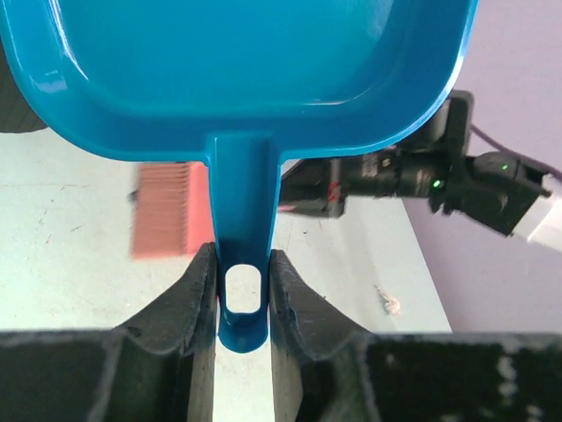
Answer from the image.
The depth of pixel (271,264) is 123 mm.
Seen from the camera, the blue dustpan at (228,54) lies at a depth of 118 mm.
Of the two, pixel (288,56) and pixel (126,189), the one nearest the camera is pixel (288,56).
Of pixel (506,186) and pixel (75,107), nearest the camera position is pixel (75,107).
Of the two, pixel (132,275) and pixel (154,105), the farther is pixel (132,275).
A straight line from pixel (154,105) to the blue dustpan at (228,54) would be 26 mm long.
